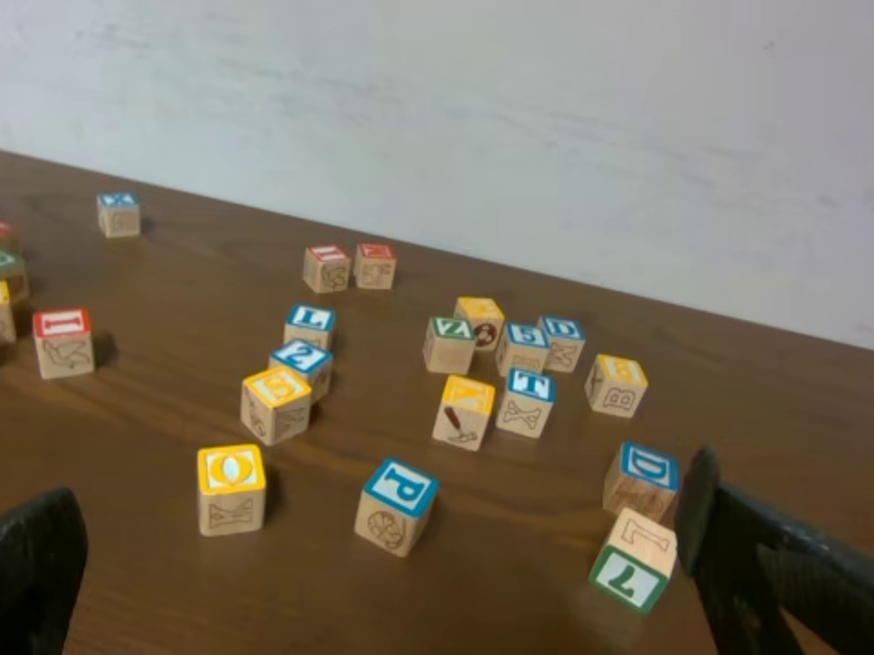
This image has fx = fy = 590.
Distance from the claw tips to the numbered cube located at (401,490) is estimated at 19.3 cm.
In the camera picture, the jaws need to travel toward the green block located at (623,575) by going down.
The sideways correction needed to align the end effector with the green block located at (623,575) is 11.8 cm right.
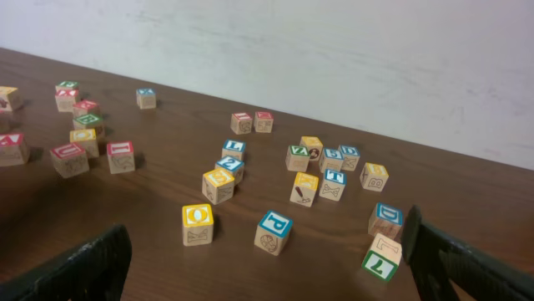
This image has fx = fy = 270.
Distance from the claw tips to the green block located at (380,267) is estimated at 24.2 cm.
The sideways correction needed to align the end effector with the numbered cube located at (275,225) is 1.1 cm right.
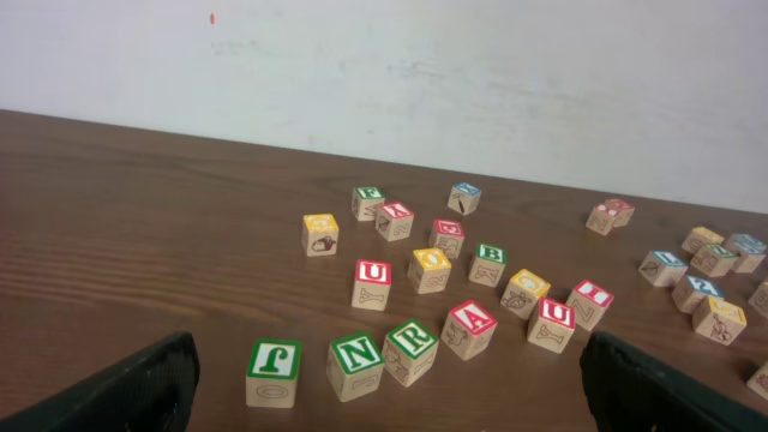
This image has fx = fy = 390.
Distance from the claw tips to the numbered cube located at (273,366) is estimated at 17.2 cm.
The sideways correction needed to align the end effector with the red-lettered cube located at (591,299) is 18.6 cm right.
